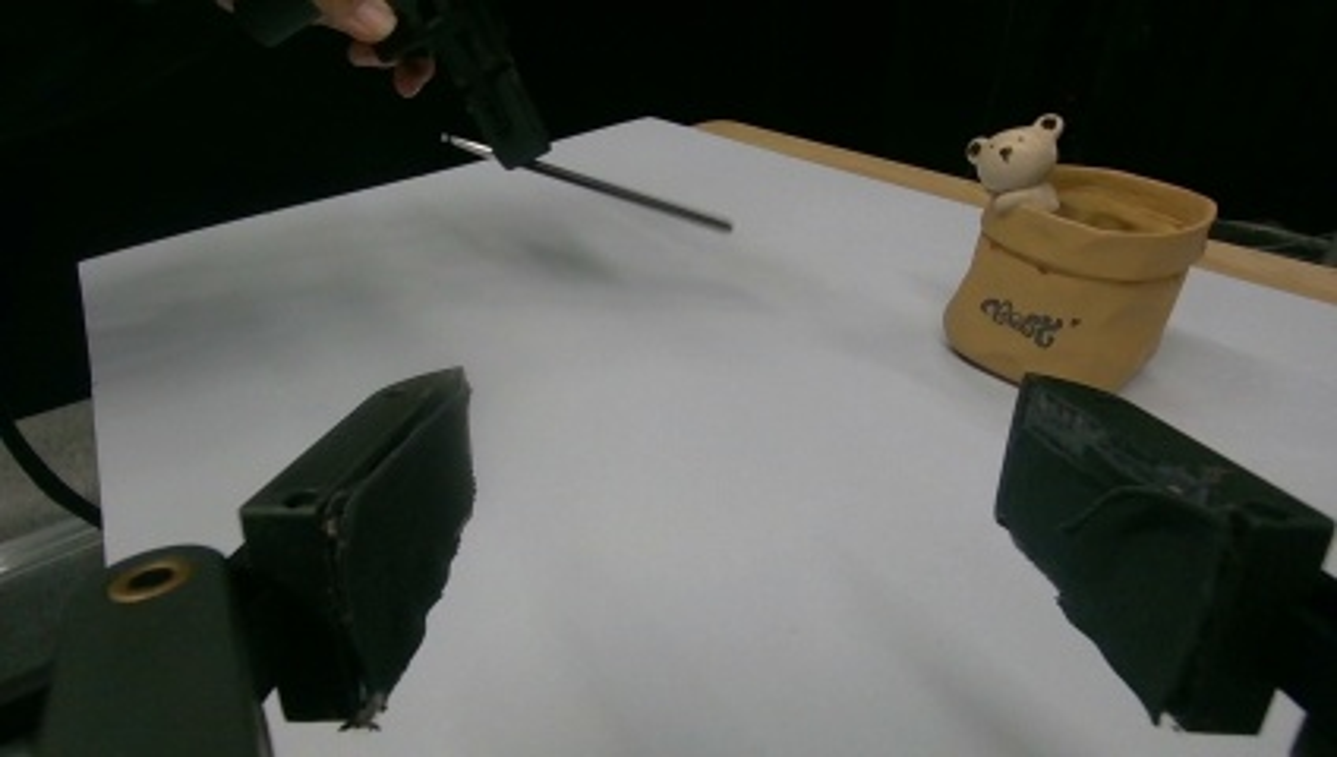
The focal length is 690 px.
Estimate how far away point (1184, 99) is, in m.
1.817
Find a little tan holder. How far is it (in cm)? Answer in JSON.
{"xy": [1061, 307], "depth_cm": 26.3}
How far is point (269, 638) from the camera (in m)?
0.066
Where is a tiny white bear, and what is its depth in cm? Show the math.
Pixel: (1013, 156)
Endpoints: (1015, 127), (1015, 206)
Span in the image = 206 − 127 = 79 px
Physical span ≈ 3.0 cm
Depth = focal length × physical span / span in the image = 690 × 3.0 / 79 = 26.2 cm
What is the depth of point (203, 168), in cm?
103.3
